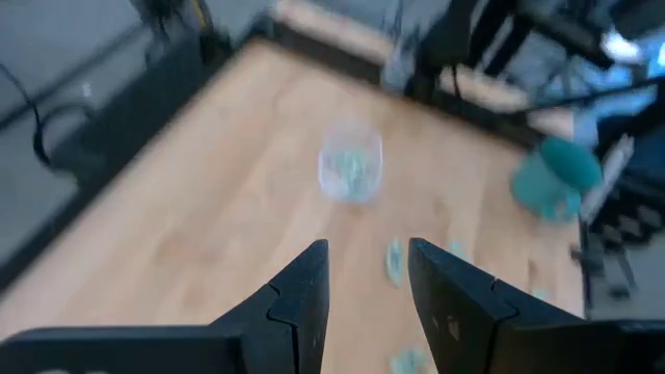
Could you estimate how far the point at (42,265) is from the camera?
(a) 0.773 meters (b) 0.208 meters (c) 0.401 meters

(c)

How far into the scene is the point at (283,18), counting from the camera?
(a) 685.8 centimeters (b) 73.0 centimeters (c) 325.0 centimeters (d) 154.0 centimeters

(b)

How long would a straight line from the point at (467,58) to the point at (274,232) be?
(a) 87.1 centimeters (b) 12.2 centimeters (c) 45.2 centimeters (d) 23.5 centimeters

(c)

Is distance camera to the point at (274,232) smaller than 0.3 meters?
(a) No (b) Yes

(a)

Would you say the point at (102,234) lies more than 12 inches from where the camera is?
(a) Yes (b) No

(a)

